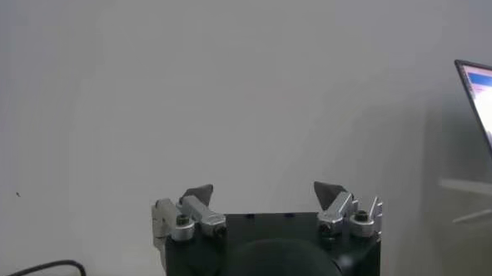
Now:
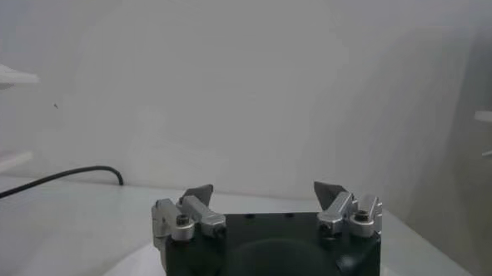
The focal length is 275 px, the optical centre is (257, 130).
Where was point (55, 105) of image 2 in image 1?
[20, 196]
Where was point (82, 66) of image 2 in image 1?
[55, 155]
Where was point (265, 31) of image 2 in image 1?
[238, 115]
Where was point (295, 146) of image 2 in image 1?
hidden
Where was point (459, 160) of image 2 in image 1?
[434, 229]
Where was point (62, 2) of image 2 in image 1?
[42, 94]
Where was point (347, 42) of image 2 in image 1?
[314, 122]
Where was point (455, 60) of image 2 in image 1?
[414, 133]
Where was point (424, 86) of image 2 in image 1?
[390, 159]
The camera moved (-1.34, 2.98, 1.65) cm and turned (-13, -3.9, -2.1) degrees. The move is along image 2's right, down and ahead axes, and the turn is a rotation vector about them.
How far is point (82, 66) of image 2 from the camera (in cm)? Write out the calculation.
Match in image 1: (55, 155)
Lens distortion: small
Without the rotation = (55, 155) rotated by (13, 3.9, 2.1) degrees = (81, 86)
Shift in y = 86 - 66 = 20 px
Pixels from centre = 86 - 130 = -44 px
Depth = (focal length · move down - pixels from centre · move ahead) / shift = (275 · 2.98 - (-44) · 1.65) / 20 = (819.5 - (-72.6)) / 20 = 892.1 / 20 = 44.6 cm
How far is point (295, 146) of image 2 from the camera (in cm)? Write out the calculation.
Match in image 1: hidden, so can't triangulate
Depth by eye ≈ 52.8 cm
